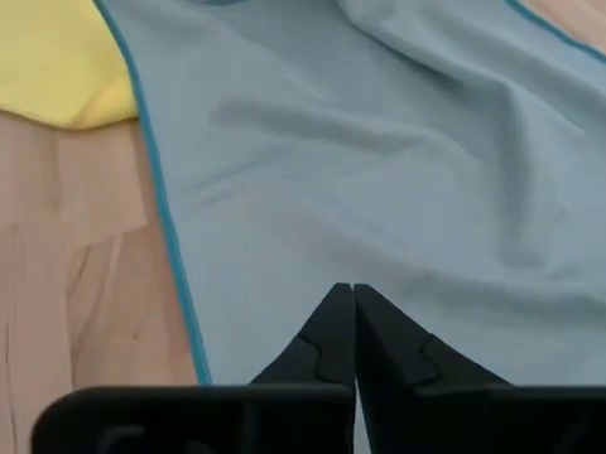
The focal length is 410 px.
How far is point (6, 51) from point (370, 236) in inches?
12.45

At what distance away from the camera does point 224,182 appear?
23.4 centimetres

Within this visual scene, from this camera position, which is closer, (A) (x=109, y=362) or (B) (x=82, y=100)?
(A) (x=109, y=362)

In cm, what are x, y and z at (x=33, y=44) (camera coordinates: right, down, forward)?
(-20.7, -14.0, 32.1)

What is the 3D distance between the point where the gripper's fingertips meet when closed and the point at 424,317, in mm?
86

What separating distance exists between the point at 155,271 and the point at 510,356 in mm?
171

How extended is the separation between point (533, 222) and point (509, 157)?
4.3 cm

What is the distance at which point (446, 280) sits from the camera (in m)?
0.189

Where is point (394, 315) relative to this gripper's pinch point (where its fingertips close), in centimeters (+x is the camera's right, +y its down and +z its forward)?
(0.4, -0.1, -2.5)

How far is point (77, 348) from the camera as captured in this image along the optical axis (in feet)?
0.630

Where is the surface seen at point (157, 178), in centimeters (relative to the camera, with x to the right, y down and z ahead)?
(-8.4, -2.8, 24.0)

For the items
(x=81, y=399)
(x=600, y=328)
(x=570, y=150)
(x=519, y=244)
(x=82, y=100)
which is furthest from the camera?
(x=82, y=100)

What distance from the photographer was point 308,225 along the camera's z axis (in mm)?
213

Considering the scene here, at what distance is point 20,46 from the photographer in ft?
1.055

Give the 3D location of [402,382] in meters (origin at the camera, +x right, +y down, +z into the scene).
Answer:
(0.016, 0.025, 0.063)

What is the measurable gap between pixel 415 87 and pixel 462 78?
1.24 inches

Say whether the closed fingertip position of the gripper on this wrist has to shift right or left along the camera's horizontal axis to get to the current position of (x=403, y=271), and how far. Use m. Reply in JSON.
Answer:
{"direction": "right", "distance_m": 0.033}

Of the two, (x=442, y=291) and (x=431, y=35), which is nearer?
(x=442, y=291)

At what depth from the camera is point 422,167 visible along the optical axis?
0.226 metres

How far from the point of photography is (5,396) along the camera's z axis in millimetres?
184

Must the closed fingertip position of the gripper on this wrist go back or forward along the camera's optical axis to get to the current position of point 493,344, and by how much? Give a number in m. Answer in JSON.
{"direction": "forward", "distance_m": 0.063}

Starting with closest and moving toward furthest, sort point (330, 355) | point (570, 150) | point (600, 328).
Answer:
1. point (330, 355)
2. point (600, 328)
3. point (570, 150)

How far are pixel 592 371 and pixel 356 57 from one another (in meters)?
0.230

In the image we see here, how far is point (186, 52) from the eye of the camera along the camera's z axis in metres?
0.304

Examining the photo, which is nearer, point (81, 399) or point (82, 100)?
point (81, 399)

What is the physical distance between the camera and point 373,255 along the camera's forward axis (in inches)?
7.87

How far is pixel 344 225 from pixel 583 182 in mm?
131
